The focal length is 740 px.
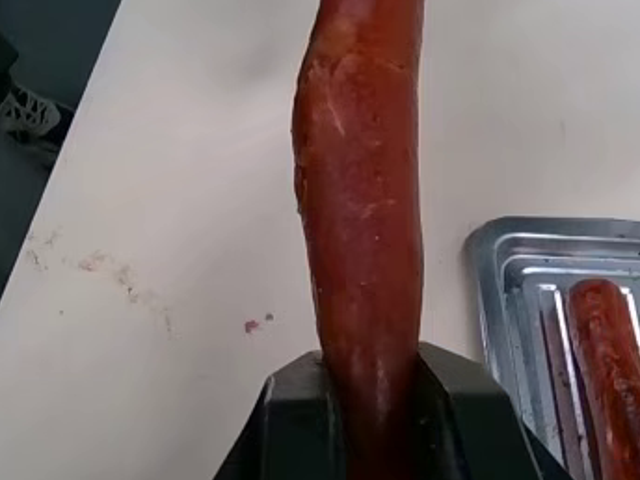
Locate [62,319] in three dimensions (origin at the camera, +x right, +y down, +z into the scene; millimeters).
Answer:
(-75, 23, 214)

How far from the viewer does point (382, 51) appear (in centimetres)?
9.8

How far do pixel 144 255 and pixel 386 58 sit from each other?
14.9cm

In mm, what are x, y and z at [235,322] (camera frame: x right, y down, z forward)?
(-25, 25, 221)

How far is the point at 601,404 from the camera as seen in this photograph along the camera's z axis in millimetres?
202

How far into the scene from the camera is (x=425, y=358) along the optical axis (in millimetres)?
88

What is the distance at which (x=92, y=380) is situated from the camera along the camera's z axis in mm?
207

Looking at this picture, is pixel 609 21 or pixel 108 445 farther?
pixel 609 21

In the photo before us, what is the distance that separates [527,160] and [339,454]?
21.0 cm

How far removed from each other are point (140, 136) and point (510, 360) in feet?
0.47

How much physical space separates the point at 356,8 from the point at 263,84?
173 millimetres

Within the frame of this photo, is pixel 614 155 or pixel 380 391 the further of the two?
pixel 614 155

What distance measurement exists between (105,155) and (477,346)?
0.444 ft

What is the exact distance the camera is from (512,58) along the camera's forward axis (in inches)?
11.44

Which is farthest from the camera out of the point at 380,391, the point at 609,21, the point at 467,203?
the point at 609,21

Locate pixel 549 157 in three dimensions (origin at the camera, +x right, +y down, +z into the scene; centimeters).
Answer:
(8.2, -2.9, 26.5)

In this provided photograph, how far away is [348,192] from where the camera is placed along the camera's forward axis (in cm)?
9.0

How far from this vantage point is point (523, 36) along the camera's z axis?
0.30 meters

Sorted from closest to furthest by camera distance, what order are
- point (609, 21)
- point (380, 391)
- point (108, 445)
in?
1. point (380, 391)
2. point (108, 445)
3. point (609, 21)

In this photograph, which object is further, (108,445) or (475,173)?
(475,173)

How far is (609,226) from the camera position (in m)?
0.24

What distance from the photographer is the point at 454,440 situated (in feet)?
0.23
